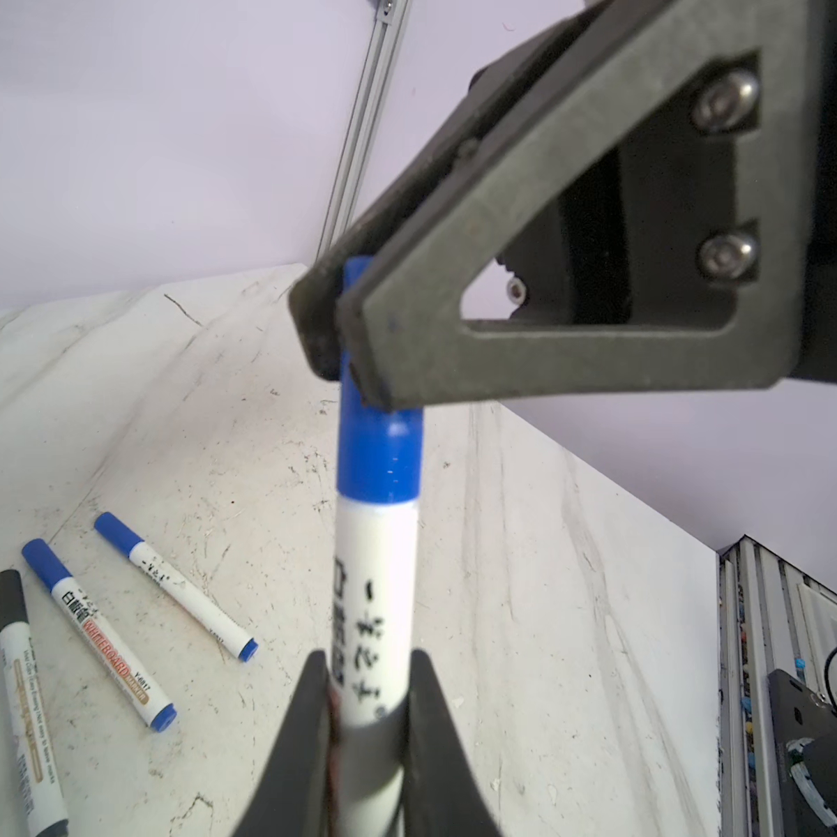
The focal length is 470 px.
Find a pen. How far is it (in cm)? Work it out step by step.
Pixel: (376, 579)
Edge pixels: (332, 596), (413, 600)
Size in the image = √((413 − 332)² + (600 − 596)²) = 81 px
Actual size ≈ 1.2 cm
Distance = focal length × actual size ÷ size in the image = 470 × 1.2 ÷ 81 = 7.0 cm
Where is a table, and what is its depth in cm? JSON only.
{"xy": [547, 579], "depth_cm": 44.0}
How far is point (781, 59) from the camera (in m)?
0.065
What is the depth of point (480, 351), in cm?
6.8
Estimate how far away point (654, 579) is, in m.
0.493
